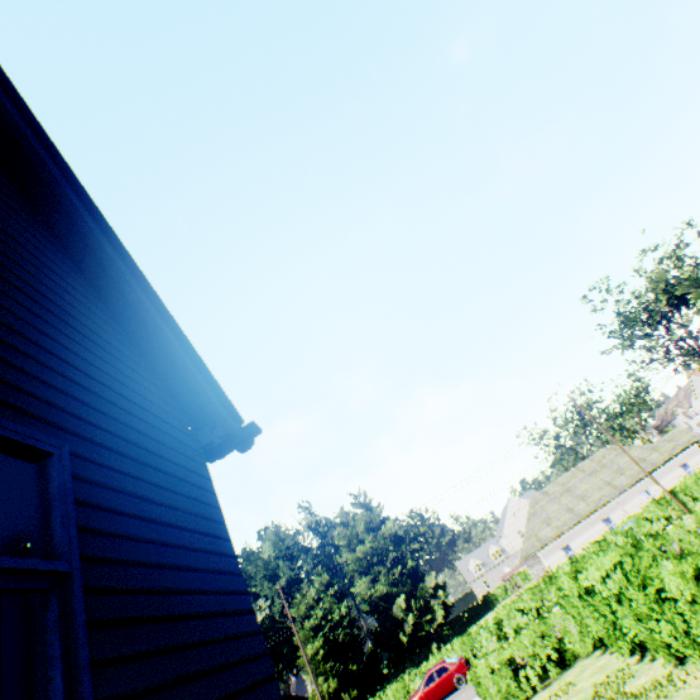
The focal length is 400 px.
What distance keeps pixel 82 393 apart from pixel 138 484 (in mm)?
802

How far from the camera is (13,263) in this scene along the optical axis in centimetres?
306

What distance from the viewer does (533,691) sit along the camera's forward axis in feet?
58.2

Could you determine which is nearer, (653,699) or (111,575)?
(111,575)

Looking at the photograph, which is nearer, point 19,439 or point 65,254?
point 19,439

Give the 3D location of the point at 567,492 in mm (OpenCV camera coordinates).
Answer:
(24175, 15638, 46297)

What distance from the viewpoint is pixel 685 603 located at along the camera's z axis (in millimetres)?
10302

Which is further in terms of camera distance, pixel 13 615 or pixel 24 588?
pixel 13 615

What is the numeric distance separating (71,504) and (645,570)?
1572cm

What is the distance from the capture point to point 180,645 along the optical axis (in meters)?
2.59

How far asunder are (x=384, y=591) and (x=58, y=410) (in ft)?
230

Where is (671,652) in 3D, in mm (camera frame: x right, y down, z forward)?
(9120, 8550, 12118)

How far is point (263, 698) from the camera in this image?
3.15m

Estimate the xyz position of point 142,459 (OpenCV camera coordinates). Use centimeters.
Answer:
(-170, 88, 332)

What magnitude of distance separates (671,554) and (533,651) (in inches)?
301

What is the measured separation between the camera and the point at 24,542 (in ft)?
13.8

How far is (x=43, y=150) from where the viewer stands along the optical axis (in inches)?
148

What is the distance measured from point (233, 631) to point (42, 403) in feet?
7.31

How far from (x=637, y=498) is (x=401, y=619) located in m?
36.9

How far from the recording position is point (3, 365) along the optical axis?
7.85 feet

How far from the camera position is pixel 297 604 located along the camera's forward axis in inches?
1802

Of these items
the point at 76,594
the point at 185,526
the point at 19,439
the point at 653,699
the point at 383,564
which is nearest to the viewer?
the point at 76,594

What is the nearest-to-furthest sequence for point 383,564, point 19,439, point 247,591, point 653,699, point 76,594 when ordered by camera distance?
point 76,594
point 19,439
point 247,591
point 653,699
point 383,564
